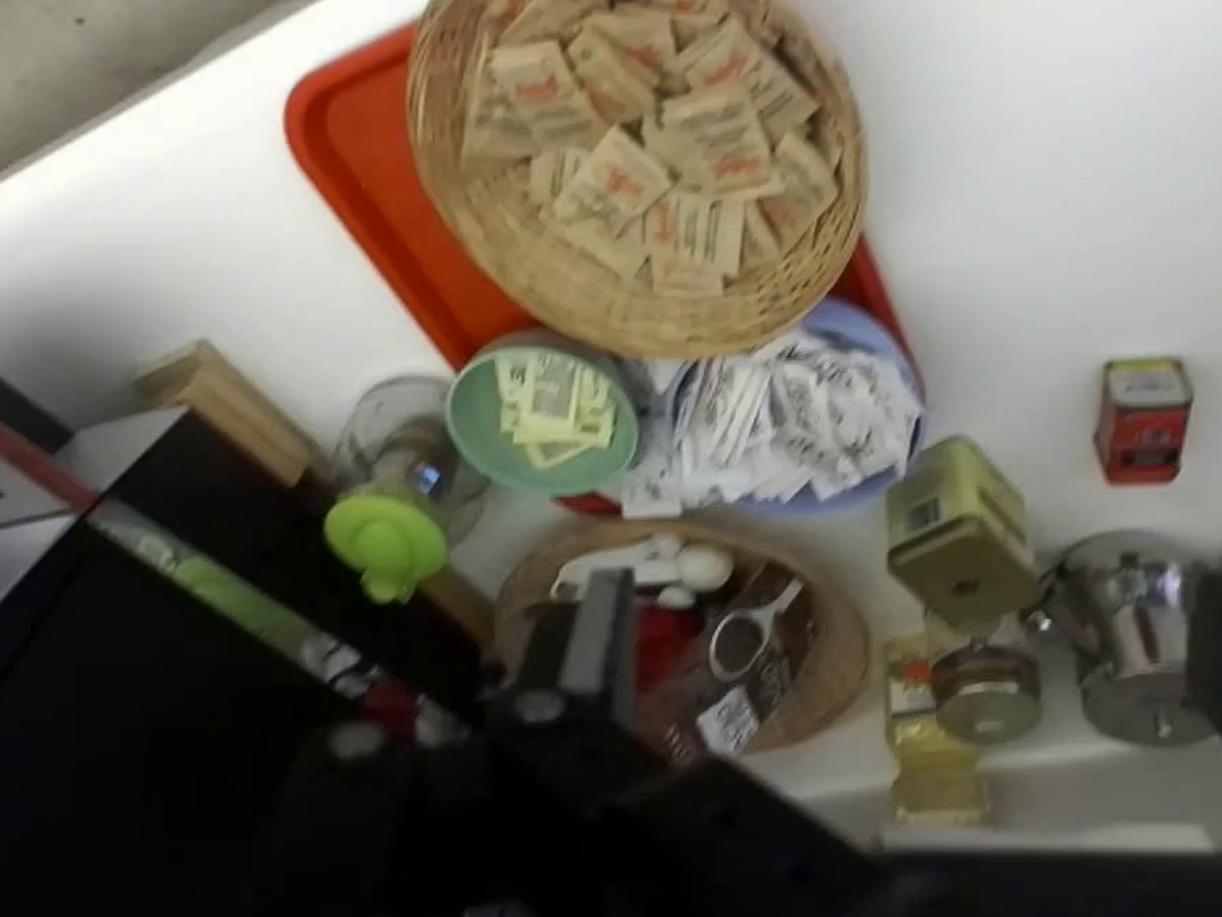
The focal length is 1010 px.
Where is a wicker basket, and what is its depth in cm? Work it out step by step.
Position in the image: (645, 297)
Edges: (421, 180), (867, 180)
Apparent size = 867 − 421 = 446 px
True size ≈ 23.4 cm
Distance = focal length × true size ÷ apparent size = 1010 × 23.4 ÷ 446 = 53.0 cm
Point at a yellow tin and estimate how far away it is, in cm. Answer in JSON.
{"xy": [964, 540], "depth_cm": 62.8}
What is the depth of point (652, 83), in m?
0.508
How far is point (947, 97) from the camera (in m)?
0.529
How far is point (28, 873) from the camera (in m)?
0.502
